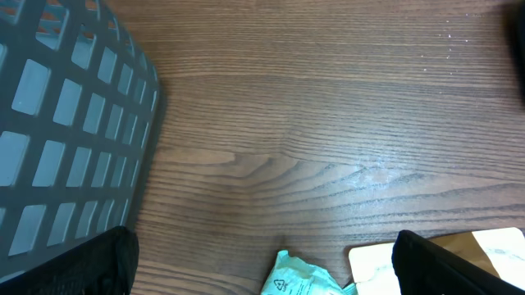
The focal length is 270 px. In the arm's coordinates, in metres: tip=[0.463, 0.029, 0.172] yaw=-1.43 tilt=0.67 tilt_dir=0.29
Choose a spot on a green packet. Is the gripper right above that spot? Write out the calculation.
Green packet: at (298, 278)
Going straight down, the gripper lands at: (282, 216)
Offset right in the image ≈ 0.014 m
Offset up in the image ≈ -0.051 m
Image right, in the arm's axes = (cos(yaw), sin(yaw)) = (cos(-1.43), sin(-1.43)) = (0.140, -0.990)
Image up, in the arm's axes = (-sin(yaw), cos(yaw)) = (0.990, 0.140)
Move = offset right · image right + offset up · image up = 0.014 · (0.140, -0.990) + (-0.051) · (0.990, 0.140) = (-0.049, -0.021) m
Target = tip + move = (0.463, 0.029) + (-0.049, -0.021) = (0.414, 0.008) m
Length of the move = √((-0.049)² + (-0.021)²) = 0.053 m
Lined up (within 0.02 m)? 0.053 ≥ 0.02, so no
